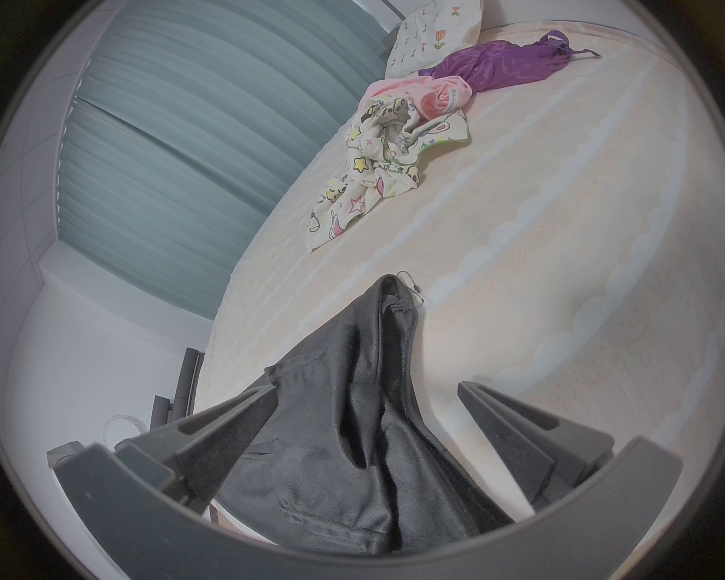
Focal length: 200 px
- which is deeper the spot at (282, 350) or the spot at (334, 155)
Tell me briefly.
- The spot at (334, 155), by depth.
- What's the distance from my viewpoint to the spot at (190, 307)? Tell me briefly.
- Roughly 76.6in.
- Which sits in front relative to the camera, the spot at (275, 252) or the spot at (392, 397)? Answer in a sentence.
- The spot at (392, 397) is in front.
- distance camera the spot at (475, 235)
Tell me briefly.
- Somewhere near 5.2in.
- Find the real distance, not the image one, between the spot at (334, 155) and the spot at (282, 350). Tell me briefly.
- Somewhere around 25.2in.
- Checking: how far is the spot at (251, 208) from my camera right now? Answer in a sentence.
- The camera is 55.3in from the spot at (251, 208).
